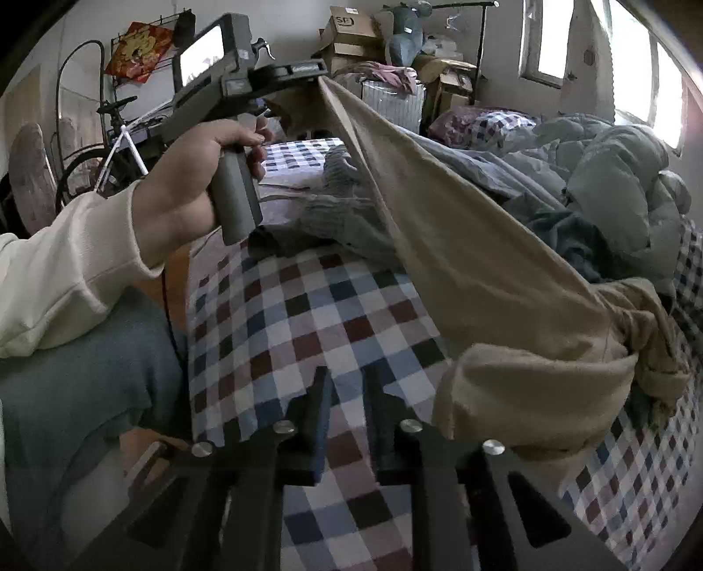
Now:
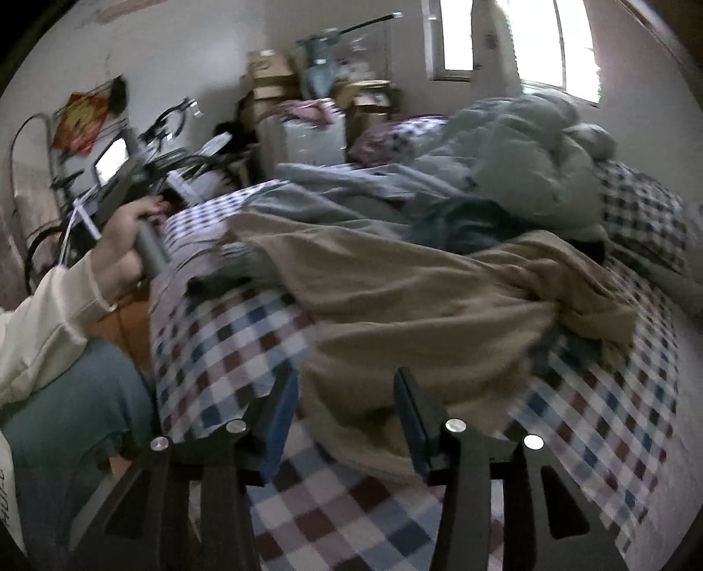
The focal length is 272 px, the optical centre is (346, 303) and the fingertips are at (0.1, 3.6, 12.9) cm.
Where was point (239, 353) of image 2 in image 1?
[316, 338]
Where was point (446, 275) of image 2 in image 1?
[579, 305]
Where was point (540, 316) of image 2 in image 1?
[634, 368]
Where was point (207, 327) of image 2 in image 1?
[272, 291]
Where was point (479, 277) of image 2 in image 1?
[602, 315]
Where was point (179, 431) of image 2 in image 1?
[217, 416]
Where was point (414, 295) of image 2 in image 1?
[547, 317]
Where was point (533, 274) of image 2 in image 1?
[635, 323]
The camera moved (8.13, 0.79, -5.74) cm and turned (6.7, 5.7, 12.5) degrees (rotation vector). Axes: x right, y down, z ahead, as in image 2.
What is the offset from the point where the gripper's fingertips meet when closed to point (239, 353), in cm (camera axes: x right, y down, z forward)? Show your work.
Match in image 1: (316, 338)
Lens distortion: too large to triangulate
Depth by eye ≈ 28.2 cm
Right of the camera ≈ -11.9 cm
Down from the camera ≈ 5.6 cm
Offset = (right, down, depth) − fingertips = (-11.9, 5.6, 28.2) − (0.1, 3.6, 12.9) = (-12.0, 2.0, 15.3) cm
Would the fingertips close on that exact spot? no
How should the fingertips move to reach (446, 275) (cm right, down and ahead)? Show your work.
Match in image 1: (579, 305)
Lens distortion: too large to triangulate
Depth by eye ≈ 25.6 cm
Right of the camera ≈ 9.9 cm
Down from the camera ≈ -2.8 cm
Offset = (right, down, depth) − fingertips = (9.9, -2.8, 25.6) − (0.1, 3.6, 12.9) = (9.8, -6.4, 12.7) cm
Would the fingertips close on that exact spot? no
